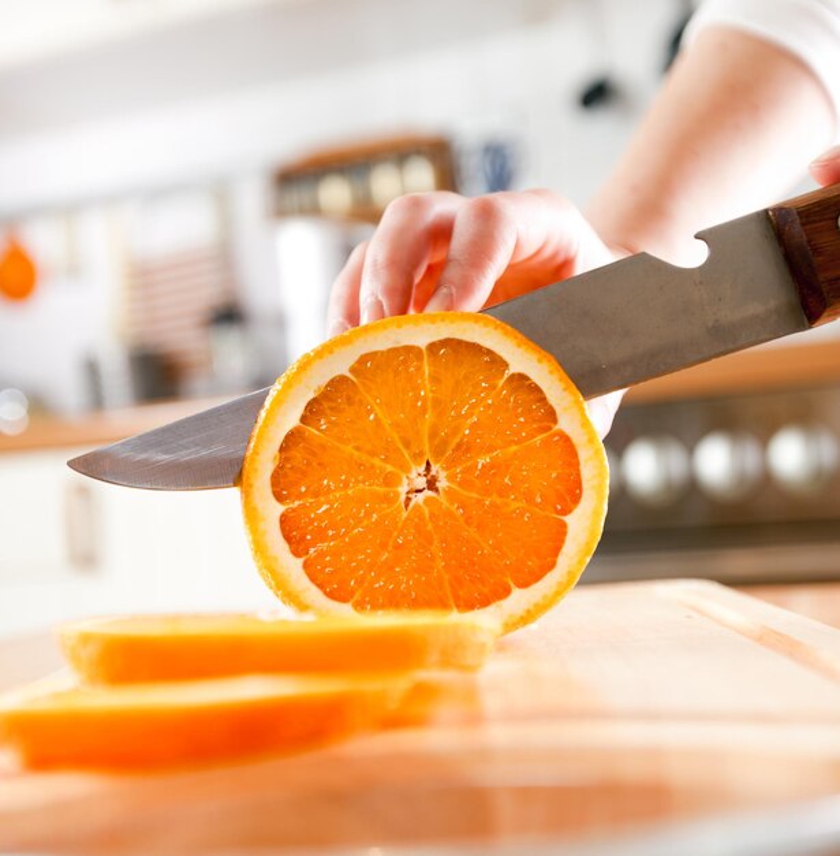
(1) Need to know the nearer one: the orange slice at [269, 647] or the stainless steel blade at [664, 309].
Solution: orange slice
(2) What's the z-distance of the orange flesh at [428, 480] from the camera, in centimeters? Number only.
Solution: 35.3
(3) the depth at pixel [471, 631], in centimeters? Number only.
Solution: 31.5
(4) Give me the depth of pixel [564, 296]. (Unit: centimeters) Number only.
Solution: 37.5
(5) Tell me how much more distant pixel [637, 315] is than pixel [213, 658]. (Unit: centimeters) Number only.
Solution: 6.9
